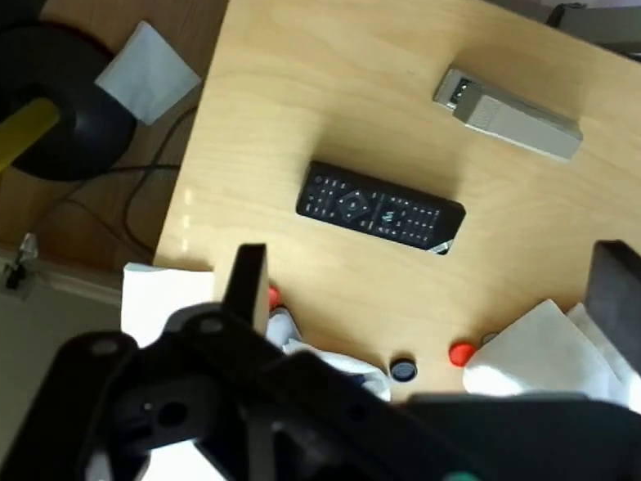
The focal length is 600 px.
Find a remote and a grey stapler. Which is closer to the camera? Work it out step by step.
Remote: at (381, 208), depth ≈ 57.0 cm
Grey stapler: at (515, 117), depth ≈ 51.2 cm
Comparison: 51.2 < 57.0
Closer: grey stapler
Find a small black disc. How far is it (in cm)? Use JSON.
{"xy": [404, 368], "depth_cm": 67.9}
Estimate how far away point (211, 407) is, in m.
0.116
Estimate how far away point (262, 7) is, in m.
0.517
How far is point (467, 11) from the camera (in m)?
0.525
